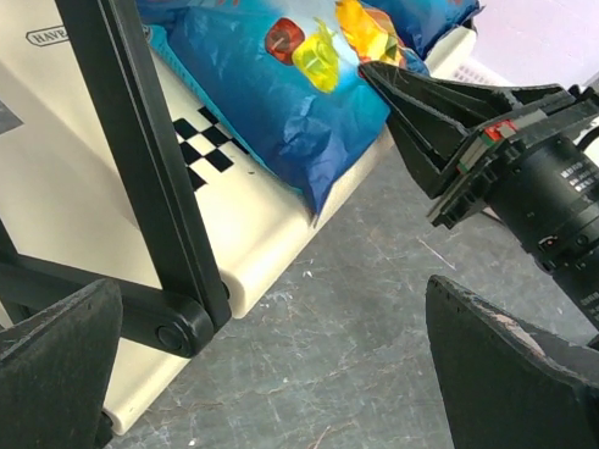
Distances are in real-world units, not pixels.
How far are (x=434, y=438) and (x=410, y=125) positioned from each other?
36.3cm

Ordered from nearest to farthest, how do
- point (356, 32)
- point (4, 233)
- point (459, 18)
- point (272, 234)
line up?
point (272, 234) → point (4, 233) → point (356, 32) → point (459, 18)

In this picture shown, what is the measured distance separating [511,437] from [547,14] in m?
0.910

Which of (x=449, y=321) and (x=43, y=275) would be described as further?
(x=43, y=275)

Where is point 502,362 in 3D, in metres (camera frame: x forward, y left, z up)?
(0.100, -0.038, -0.026)

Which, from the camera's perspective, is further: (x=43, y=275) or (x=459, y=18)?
(x=459, y=18)

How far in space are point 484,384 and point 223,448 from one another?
0.353 m

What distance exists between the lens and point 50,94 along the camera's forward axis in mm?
234

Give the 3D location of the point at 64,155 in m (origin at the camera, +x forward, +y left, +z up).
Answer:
(0.238, 0.109, 0.032)

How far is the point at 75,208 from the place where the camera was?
0.436m

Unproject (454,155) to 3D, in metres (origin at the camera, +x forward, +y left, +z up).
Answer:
(0.284, -0.082, 0.037)

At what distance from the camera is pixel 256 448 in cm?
42.9

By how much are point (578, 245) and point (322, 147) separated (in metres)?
0.138

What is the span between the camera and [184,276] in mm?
205

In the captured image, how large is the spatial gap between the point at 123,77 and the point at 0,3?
5.49 inches

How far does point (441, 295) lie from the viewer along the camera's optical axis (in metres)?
0.136

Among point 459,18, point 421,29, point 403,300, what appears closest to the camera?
point 421,29

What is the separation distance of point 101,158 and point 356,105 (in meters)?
0.136

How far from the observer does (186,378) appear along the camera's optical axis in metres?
0.431

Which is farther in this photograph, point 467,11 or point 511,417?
point 467,11

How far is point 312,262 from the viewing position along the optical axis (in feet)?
1.903

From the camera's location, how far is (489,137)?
0.264 metres

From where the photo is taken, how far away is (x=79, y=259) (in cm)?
41.4
